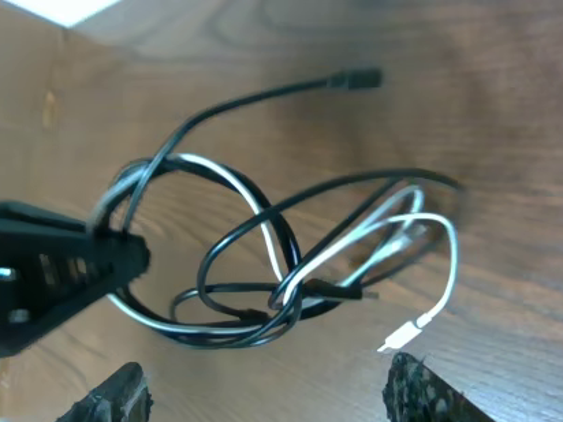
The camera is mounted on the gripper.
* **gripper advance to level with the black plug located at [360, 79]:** 30.4 centimetres.
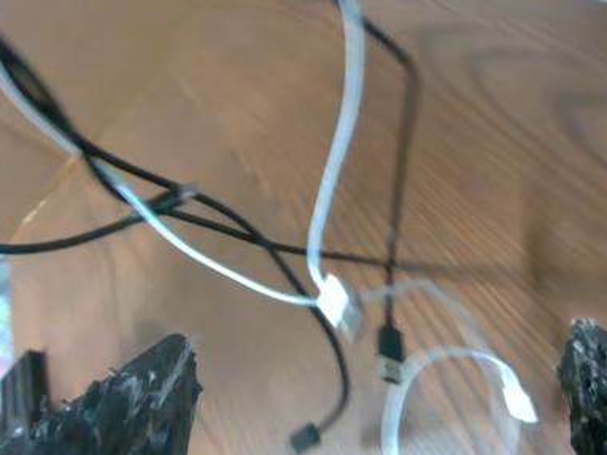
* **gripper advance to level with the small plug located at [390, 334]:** 26.6 centimetres.
